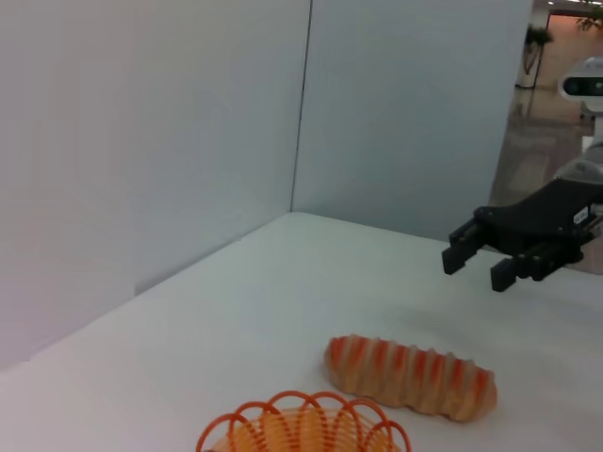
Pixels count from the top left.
| line length the bread seen at (x=412, y=378) to the basket seen at (x=300, y=427) | 11.3 cm. |
| viewer distance to the basket | 38.5 cm. |
| gripper opening for the bread | 4.7 cm. |
| the bread overall length | 13.9 cm. |
